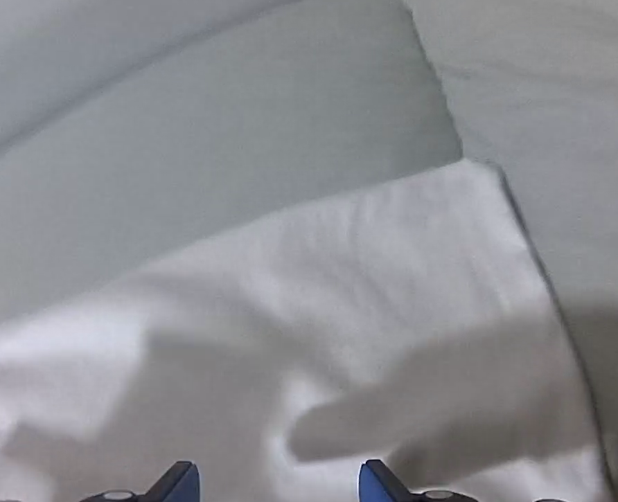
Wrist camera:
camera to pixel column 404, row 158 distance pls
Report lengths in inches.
10.0 inches
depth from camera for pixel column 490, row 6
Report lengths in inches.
10.3 inches
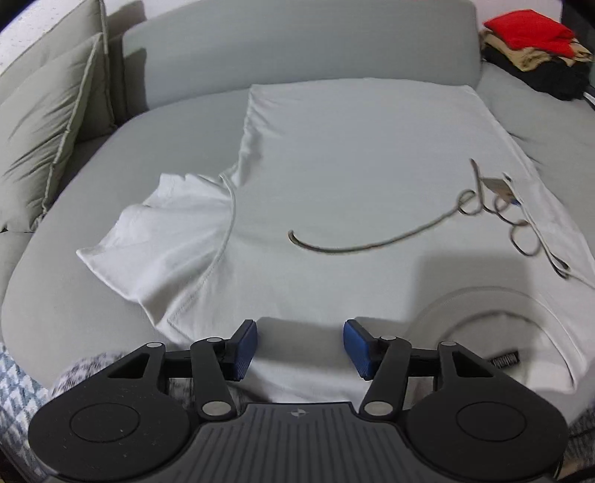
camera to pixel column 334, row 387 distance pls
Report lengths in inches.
5.7 inches
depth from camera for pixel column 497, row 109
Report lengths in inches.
14.3 inches
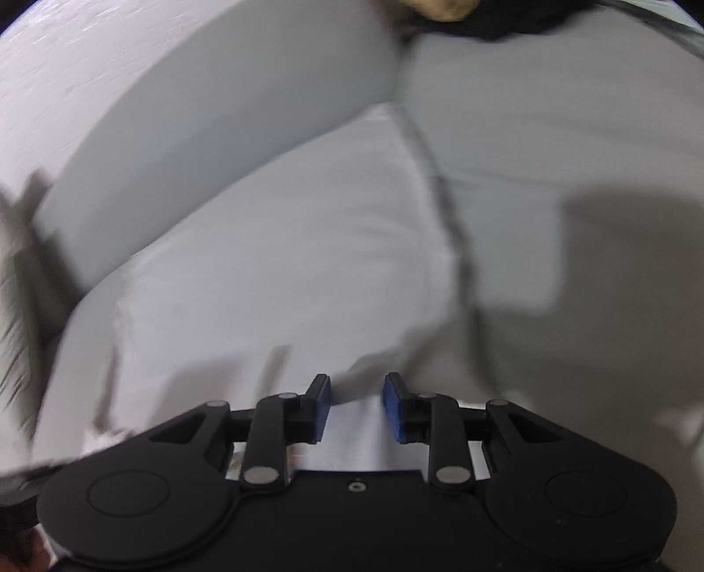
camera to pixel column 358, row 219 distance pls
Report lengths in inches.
9.6 inches
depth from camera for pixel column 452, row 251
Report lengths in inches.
7.7 inches
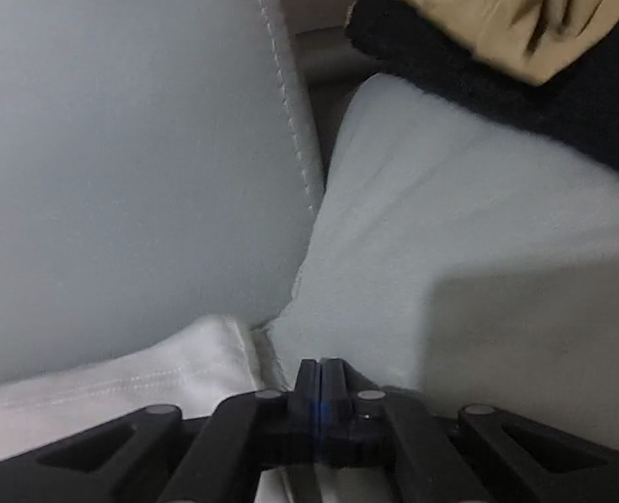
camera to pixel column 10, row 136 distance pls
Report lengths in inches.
8.2 inches
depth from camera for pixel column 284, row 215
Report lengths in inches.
9.0 inches
